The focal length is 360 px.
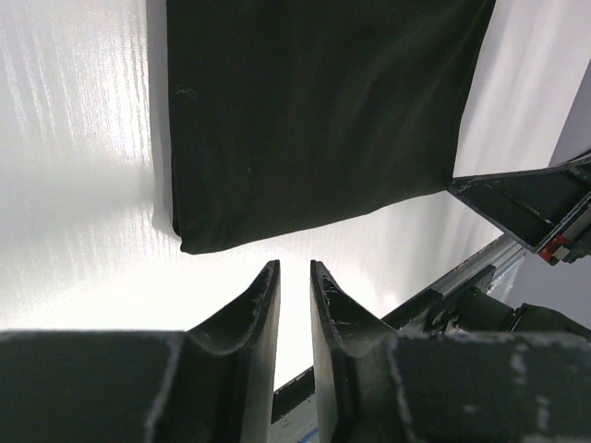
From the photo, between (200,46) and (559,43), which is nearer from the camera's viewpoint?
(200,46)

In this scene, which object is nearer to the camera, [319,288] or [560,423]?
[560,423]

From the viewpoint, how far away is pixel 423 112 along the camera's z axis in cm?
26.1

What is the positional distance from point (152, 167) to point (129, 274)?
50mm

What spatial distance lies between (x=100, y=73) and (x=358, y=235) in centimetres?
20.3

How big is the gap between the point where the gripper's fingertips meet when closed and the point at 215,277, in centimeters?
6.5

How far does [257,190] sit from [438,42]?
165mm

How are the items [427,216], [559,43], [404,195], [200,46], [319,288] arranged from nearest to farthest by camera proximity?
[319,288], [200,46], [404,195], [427,216], [559,43]

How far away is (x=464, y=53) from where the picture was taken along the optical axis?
0.266 m

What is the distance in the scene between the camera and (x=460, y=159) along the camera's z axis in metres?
0.348

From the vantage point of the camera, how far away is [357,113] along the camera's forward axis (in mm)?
210

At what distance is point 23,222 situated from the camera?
0.125m

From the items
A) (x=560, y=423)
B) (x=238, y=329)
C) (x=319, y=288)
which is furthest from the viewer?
(x=319, y=288)

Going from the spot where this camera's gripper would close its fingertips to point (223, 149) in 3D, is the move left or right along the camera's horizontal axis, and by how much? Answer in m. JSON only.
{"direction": "left", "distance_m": 0.031}

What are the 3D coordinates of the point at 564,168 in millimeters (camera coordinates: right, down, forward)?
(192, -41, 258)

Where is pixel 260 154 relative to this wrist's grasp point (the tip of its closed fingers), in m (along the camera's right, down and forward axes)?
(-0.016, -0.051, 0.023)

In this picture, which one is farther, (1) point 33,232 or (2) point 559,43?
(2) point 559,43

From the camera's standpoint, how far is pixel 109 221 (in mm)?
145

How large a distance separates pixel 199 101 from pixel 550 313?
0.501 m

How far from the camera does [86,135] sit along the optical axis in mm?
128

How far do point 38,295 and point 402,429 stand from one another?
0.503 ft

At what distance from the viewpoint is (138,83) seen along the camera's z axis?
133mm

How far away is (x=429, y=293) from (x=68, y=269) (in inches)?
15.71

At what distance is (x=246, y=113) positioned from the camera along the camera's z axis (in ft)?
0.523

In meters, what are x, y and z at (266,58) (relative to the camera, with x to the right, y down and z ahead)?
(-0.014, -0.072, 0.156)

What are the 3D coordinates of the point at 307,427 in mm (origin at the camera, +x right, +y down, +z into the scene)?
(8, 197, 347)

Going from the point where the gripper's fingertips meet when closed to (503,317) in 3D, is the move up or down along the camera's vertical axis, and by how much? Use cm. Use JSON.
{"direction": "down", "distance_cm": 10.7}
